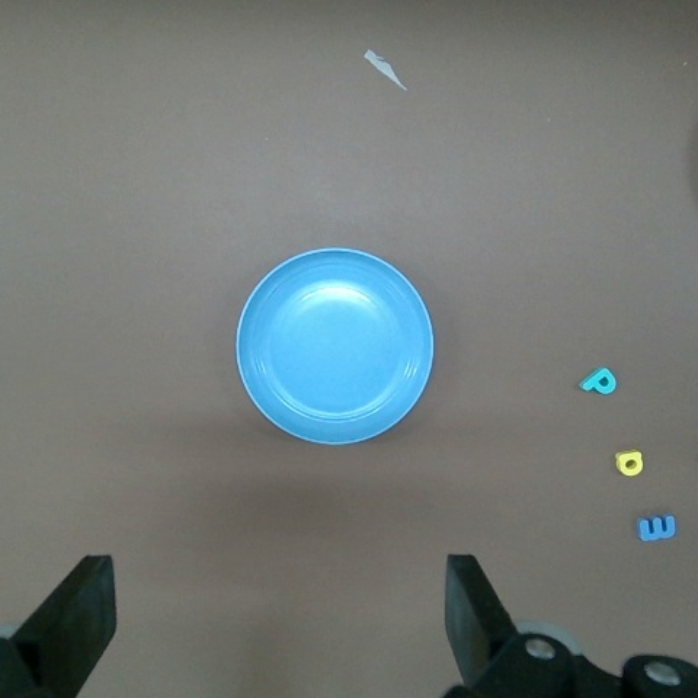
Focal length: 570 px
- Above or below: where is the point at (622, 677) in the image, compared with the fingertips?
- The point at (622, 677) appears below the fingertips in the image.
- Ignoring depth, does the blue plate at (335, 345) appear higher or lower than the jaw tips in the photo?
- In the photo, the blue plate at (335, 345) appears higher than the jaw tips.
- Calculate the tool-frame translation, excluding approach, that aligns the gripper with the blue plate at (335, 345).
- Shift 2.8 cm right and 3.6 cm up.
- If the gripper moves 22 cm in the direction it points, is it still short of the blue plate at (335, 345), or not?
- yes
